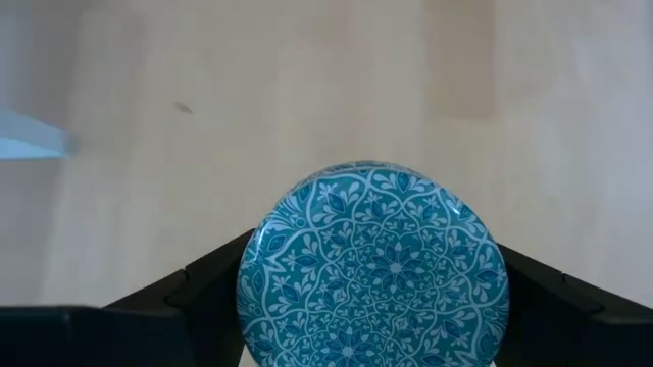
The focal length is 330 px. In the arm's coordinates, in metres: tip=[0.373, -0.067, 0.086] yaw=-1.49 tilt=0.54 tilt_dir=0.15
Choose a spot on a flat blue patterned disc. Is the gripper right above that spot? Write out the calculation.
Flat blue patterned disc: pixel (372, 267)
Spot straight below the gripper: (360, 244)
Offset right in the picture ~ 0.001 m
Offset up in the picture ~ -0.005 m
Picture right, in the arm's axes = (cos(yaw), sin(yaw)) = (cos(-1.49), sin(-1.49)) = (0.081, -0.997)
Picture up, in the arm's axes = (-sin(yaw), cos(yaw)) = (0.997, 0.081)
Move = offset right * picture right + offset up * picture up = 0.001 * (0.081, -0.997) + (-0.005) * (0.997, 0.081) = (-0.005, -0.001) m
Target = tip + move = (0.373, -0.067) + (-0.005, -0.001) = (0.368, -0.068) m
Length of the move = sqrt((-0.005)**2 + (-0.001)**2) = 0.005 m
Lined up (within 0.02 m)? 0.005 < 0.02, so yes
